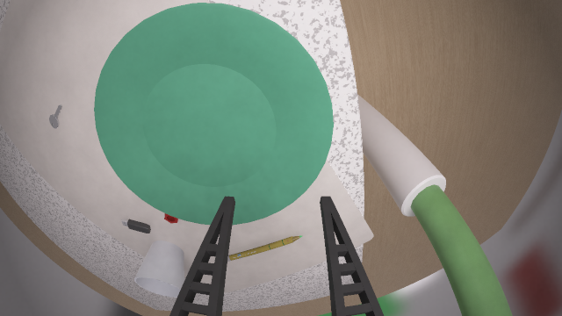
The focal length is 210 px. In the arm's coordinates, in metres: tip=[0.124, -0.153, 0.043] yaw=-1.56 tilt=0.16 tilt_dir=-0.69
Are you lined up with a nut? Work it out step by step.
Nut: at (170, 219)
Where the gripper would land: (266, 107)
Error right in the image ≈ -0.142 m
Error up in the image ≈ -0.146 m
Image right, in the arm's axes = (cos(yaw), sin(yaw)) = (cos(-1.56), sin(-1.56)) = (0.011, -1.000)
Image up, in the arm's axes = (-sin(yaw), cos(yaw)) = (1.000, 0.011)
Move = error right · image right + error up · image up = -0.142 · (0.011, -1.000) + (-0.146) · (1.000, 0.011) = (-0.148, 0.140) m
Target = tip + move = (0.124, -0.153) + (-0.148, 0.140) = (-0.024, -0.013) m
Distance to move = √((-0.148)² + 0.140²) = 0.204 m
Lined up (within 0.02 m)? 0.204 ≥ 0.02, so no
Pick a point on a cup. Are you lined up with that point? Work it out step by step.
Cup: at (162, 269)
Where the gripper would land: (266, 107)
Error right in the image ≈ -0.171 m
Error up in the image ≈ -0.209 m
Image right, in the arm's axes = (cos(yaw), sin(yaw)) = (cos(-1.56), sin(-1.56)) = (0.011, -1.000)
Image up, in the arm's axes = (-sin(yaw), cos(yaw)) = (1.000, 0.011)
Move = error right · image right + error up · image up = -0.171 · (0.011, -1.000) + (-0.209) · (1.000, 0.011) = (-0.211, 0.169) m
Target = tip + move = (0.124, -0.153) + (-0.211, 0.169) = (-0.087, 0.016) m
Distance to move = √((-0.211)² + 0.169²) = 0.270 m
Lined up (within 0.02 m)? 0.270 ≥ 0.02, so no
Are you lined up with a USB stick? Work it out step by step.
USB stick: at (137, 226)
Where the gripper would land: (266, 107)
Error right in the image ≈ -0.208 m
Error up in the image ≈ -0.162 m
Image right, in the arm's axes = (cos(yaw), sin(yaw)) = (cos(-1.56), sin(-1.56)) = (0.011, -1.000)
Image up, in the arm's axes = (-sin(yaw), cos(yaw)) = (1.000, 0.011)
Move = error right · image right + error up · image up = -0.208 · (0.011, -1.000) + (-0.162) · (1.000, 0.011) = (-0.164, 0.206) m
Target = tip + move = (0.124, -0.153) + (-0.164, 0.206) = (-0.040, 0.053) m
Distance to move = √((-0.164)² + 0.206²) = 0.263 m
Lined up (within 0.02 m)? 0.263 ≥ 0.02, so no
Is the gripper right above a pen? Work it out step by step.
Pen: at (263, 247)
Where the gripper would land: (266, 107)
Error right in the image ≈ -0.015 m
Error up in the image ≈ -0.227 m
Image right, in the arm's axes = (cos(yaw), sin(yaw)) = (cos(-1.56), sin(-1.56)) = (0.011, -1.000)
Image up, in the arm's axes = (-sin(yaw), cos(yaw)) = (1.000, 0.011)
Move = error right · image right + error up · image up = -0.015 · (0.011, -1.000) + (-0.227) · (1.000, 0.011) = (-0.227, 0.013) m
Target = tip + move = (0.124, -0.153) + (-0.227, 0.013) = (-0.103, -0.140) m
Distance to move = √((-0.227)² + 0.013²) = 0.227 m
Lined up (within 0.02 m)? 0.227 ≥ 0.02, so no
